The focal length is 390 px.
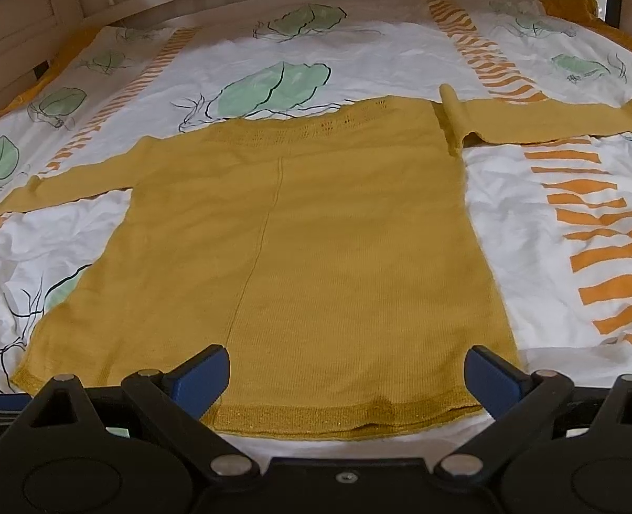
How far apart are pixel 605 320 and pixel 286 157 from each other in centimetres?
37.2

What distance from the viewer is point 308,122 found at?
510mm

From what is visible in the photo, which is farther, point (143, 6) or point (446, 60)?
point (143, 6)

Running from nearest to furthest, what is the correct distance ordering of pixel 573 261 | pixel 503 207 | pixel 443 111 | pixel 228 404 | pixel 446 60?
pixel 228 404 → pixel 573 261 → pixel 503 207 → pixel 443 111 → pixel 446 60

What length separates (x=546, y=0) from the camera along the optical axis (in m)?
0.937

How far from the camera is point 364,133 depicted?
1.513 ft

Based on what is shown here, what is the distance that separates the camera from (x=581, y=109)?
45.2 centimetres

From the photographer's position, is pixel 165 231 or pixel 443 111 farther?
pixel 443 111

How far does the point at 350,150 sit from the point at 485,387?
36.5cm

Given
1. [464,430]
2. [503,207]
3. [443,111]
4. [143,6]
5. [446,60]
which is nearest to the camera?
[464,430]

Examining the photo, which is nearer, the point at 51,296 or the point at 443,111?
the point at 51,296

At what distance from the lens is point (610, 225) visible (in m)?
0.290

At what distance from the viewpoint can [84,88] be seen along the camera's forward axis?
2.916 feet

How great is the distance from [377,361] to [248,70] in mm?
754

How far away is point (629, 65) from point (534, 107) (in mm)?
355

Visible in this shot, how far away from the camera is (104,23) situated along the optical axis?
1.188 meters

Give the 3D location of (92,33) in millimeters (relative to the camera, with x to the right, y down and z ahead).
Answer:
(-849, -820, 1102)

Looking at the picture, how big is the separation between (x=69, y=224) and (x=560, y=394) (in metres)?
0.554

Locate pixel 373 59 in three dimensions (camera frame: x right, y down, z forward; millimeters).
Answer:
(107, -390, 698)

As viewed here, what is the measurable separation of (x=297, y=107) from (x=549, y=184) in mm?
394

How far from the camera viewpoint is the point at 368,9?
40.20 inches

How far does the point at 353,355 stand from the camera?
248 mm

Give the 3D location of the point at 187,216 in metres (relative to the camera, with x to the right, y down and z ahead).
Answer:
(-0.140, -0.044, 0.409)
